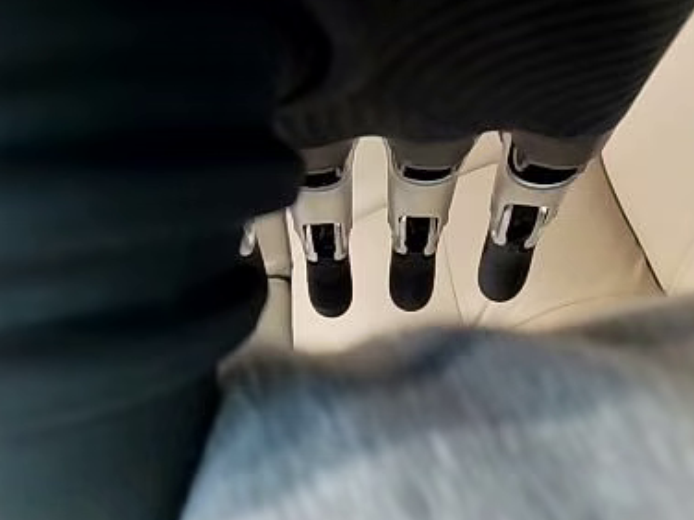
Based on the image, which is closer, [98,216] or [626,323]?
[98,216]

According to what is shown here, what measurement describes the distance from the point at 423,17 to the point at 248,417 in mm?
45

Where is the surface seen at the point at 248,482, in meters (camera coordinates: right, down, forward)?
(-0.011, 0.024, 0.059)

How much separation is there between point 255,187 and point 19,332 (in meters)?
0.021

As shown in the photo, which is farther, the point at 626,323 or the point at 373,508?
the point at 626,323

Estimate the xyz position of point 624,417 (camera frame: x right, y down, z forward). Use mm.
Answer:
(31, 18, 60)

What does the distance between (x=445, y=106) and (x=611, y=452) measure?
0.138 feet

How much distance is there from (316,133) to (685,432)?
0.053 meters

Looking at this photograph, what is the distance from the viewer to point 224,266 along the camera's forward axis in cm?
5.1

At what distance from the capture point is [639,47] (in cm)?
6.1

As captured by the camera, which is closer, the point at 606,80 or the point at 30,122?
the point at 30,122

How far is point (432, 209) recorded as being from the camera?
0.177 meters

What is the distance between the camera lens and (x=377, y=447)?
0.059 meters

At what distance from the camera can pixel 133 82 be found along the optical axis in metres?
0.040

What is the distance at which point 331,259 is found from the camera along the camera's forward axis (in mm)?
169

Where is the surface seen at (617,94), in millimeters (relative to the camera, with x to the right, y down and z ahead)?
(32, -19, 70)

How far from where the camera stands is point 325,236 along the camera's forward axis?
0.511ft

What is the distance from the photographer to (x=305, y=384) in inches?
2.60

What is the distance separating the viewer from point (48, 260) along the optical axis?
41 mm

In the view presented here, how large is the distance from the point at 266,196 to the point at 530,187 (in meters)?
0.131
